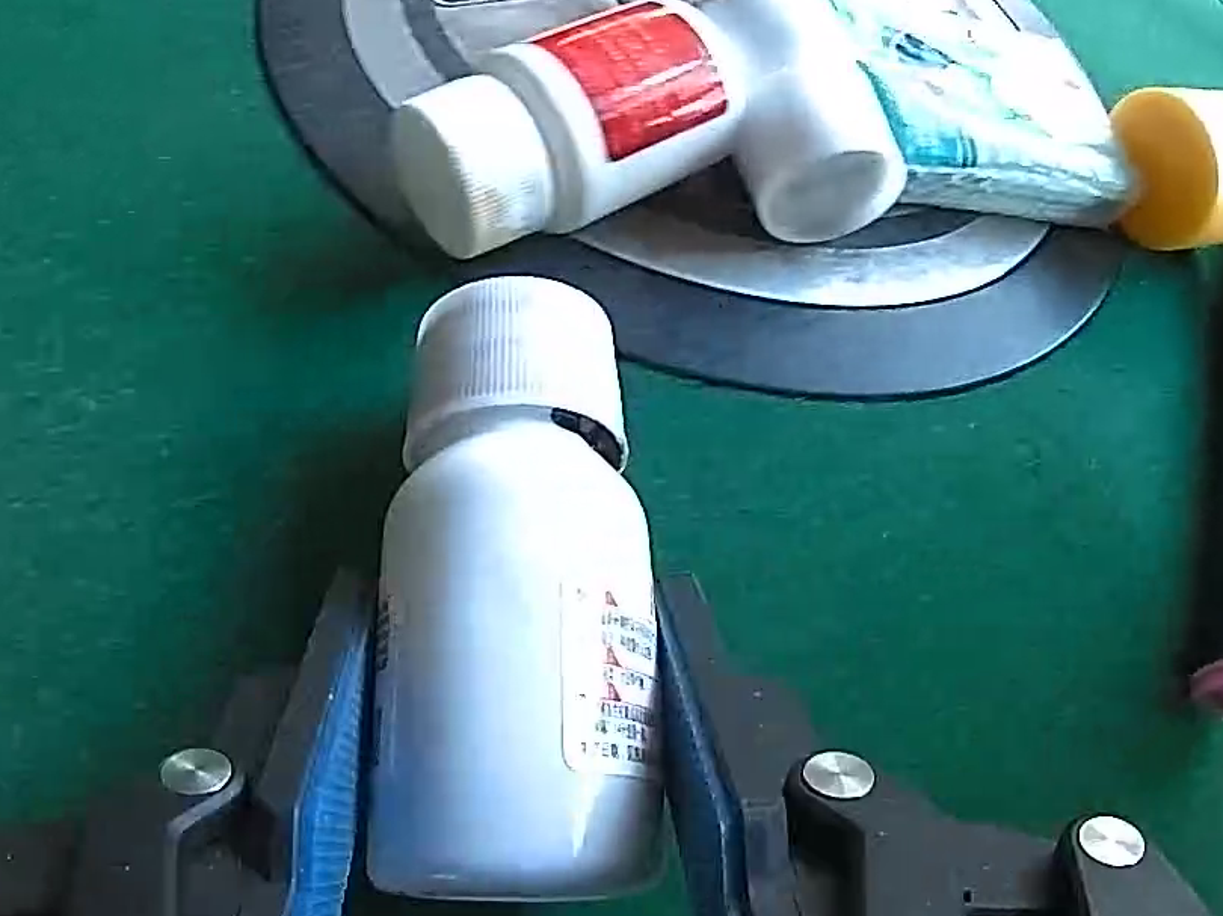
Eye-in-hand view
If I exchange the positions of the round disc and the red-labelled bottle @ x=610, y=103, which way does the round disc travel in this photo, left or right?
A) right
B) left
B

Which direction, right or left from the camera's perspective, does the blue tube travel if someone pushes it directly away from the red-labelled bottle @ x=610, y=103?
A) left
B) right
B

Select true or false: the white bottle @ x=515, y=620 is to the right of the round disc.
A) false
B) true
A

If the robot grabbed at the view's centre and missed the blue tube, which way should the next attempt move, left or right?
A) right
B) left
A

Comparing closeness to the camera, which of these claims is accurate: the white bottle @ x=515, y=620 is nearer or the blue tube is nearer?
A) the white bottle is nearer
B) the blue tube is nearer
A

